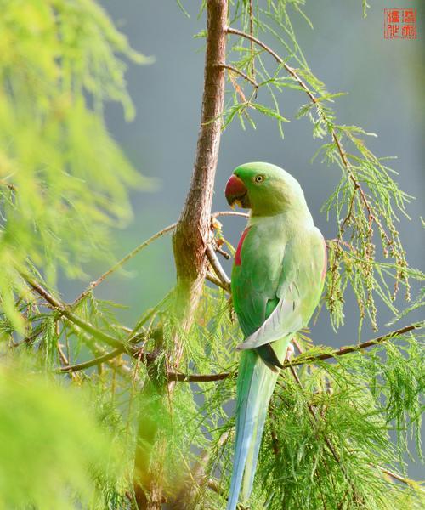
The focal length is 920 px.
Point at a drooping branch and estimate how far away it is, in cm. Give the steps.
Location: (332, 133)
Edges: (230, 27), (390, 243)
Apparent size = sqrt((390 - 230)^2 + (243 - 27)^2) = 269 px
True size ≈ 40.7 cm
Distance from the camera = focal length * true size / apparent size = 920 * 40.7 / 269 = 139.2 cm
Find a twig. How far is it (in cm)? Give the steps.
Location: (303, 358)
Edges: (172, 378), (422, 325)
Apparent size = sqrt((422 - 172)^2 + (378 - 325)^2) = 256 px
True size ≈ 35.5 cm
Distance from the camera = focal length * true size / apparent size = 920 * 35.5 / 256 = 127.6 cm
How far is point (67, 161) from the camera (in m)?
0.794
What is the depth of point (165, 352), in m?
1.329
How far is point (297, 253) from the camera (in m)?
1.296
